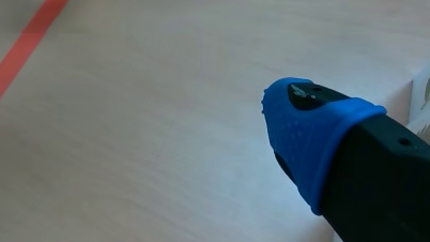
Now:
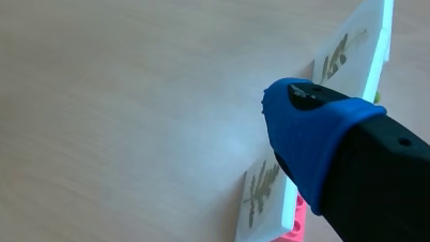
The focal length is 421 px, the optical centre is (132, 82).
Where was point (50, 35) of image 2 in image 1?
[130, 54]
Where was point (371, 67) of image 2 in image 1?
out of view
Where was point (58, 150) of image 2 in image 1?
[138, 170]
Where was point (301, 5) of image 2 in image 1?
[394, 22]
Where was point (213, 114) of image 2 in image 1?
hidden
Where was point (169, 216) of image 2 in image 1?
out of view
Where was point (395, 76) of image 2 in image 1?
out of view
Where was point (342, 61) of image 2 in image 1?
out of view
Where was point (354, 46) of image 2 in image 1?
out of view
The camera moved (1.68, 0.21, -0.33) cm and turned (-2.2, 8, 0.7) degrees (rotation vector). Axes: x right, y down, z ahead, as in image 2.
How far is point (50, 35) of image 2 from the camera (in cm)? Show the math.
Same point in image 1: (130, 54)
Lens distortion: small
Without the rotation = (130, 54) rotated by (2.2, -8, -0.7) degrees = (70, 38)
Disparity in x = 70 - 50 = 20 px
Pixels from centre = 70 - 132 = -62 px
Depth = (focal length * move right - pixels from centre * move ahead) / disparity = (421 * 1.68 - (-62) * (-0.33)) / 20 = (707.28 - 20.46) / 20 = 686.82 / 20 = 34.3 cm
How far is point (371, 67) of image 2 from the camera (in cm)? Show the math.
Same point in image 1: out of view, so can't triangulate
Depth ~ 21.1 cm
